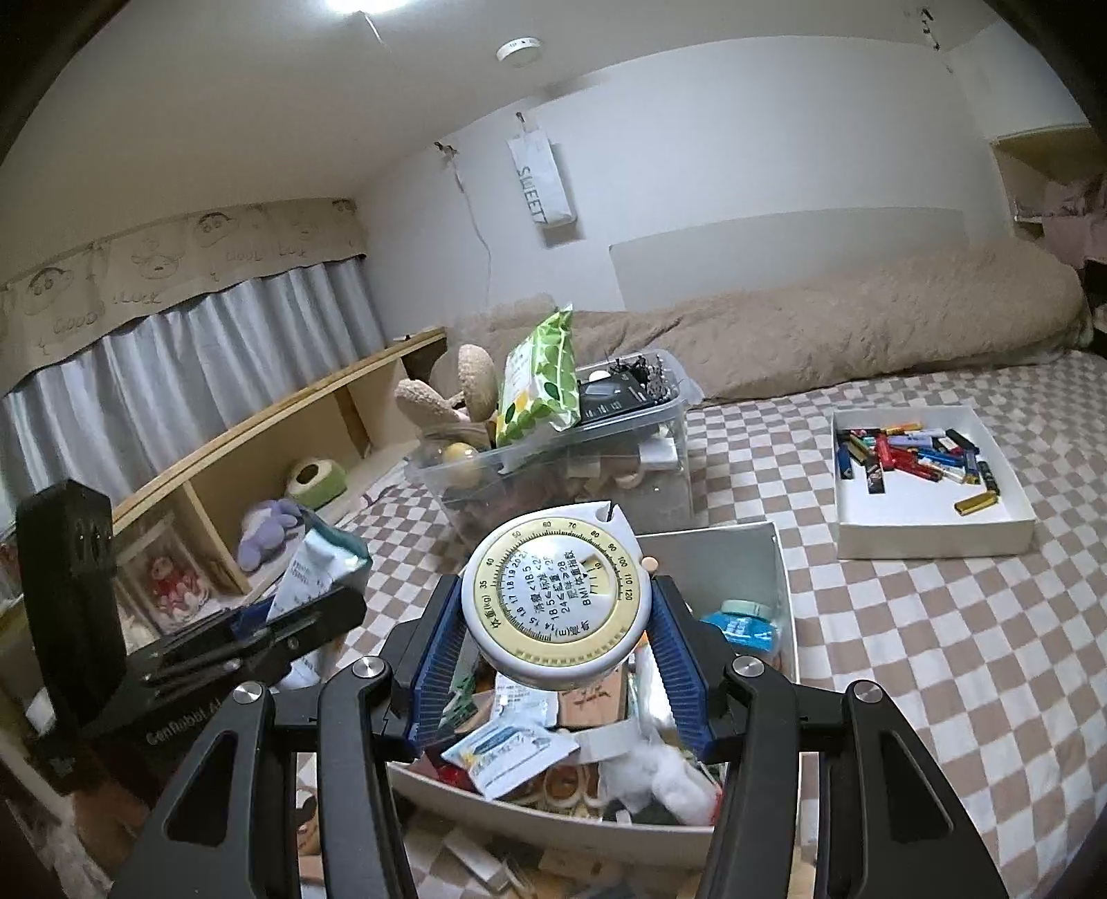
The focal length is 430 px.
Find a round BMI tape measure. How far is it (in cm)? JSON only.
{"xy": [555, 588], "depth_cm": 10.6}
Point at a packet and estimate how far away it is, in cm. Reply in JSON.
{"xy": [505, 750], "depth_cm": 24.0}
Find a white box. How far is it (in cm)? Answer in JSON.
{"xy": [712, 563], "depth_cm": 36.7}
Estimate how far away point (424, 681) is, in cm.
7.4
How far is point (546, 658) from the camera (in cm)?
9.4
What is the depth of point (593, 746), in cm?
22.5
